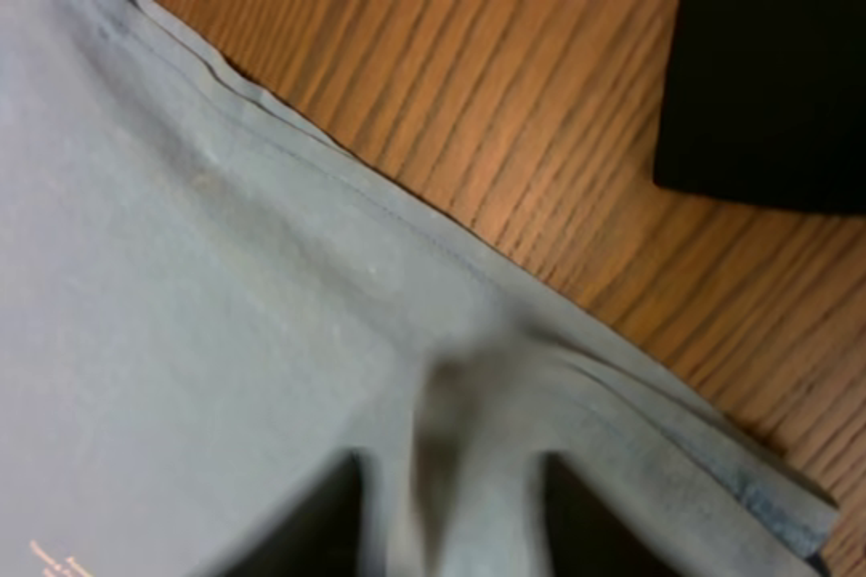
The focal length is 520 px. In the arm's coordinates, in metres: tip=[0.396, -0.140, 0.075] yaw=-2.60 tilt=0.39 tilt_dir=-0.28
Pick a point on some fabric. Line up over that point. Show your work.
Fabric: at (228, 322)
Spot straight below the gripper: (518, 356)
Gap right in the picture ≈ -0.116 m
Gap up in the picture ≈ 0.002 m
Picture right, in the arm's axes = (cos(yaw), sin(yaw)) = (cos(-2.60), sin(-2.60)) = (-0.857, -0.516)
Picture up, in the arm's axes = (-sin(yaw), cos(yaw)) = (0.516, -0.857)
Move = gap right * picture right + gap up * picture up = -0.116 * (-0.857, -0.516) + 0.002 * (0.516, -0.857) = (0.100, 0.058) m
Goal = tip + move = (0.396, -0.140) + (0.100, 0.058) = (0.496, -0.082) m
Distance to move = sqrt(0.100^2 + 0.058^2) = 0.116 m
Lined up before moving (within 0.02 m)? 0.116 >= 0.02, so no
